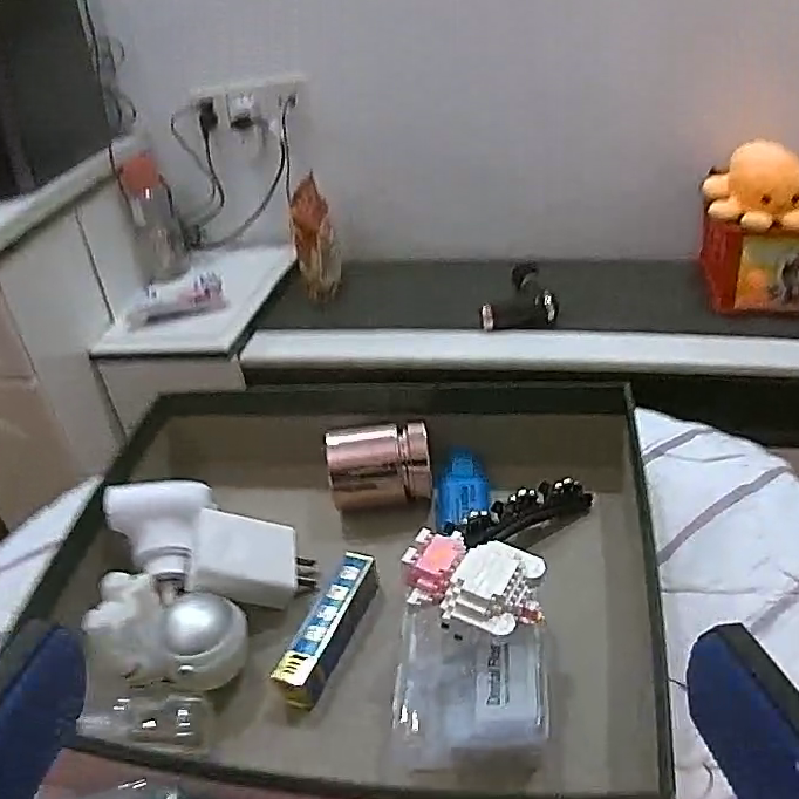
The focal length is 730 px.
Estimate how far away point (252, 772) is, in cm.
22.5
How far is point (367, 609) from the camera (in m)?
0.34
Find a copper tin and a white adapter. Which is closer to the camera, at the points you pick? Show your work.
Copper tin: pixel (375, 456), depth: about 37.7 cm
White adapter: pixel (246, 555), depth: about 33.7 cm
Depths: 33.7 < 37.7
Closer to the camera: white adapter
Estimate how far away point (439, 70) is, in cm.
118.0
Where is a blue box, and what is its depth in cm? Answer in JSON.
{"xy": [326, 637], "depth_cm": 31.0}
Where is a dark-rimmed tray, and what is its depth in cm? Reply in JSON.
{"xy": [654, 561], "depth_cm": 27.4}
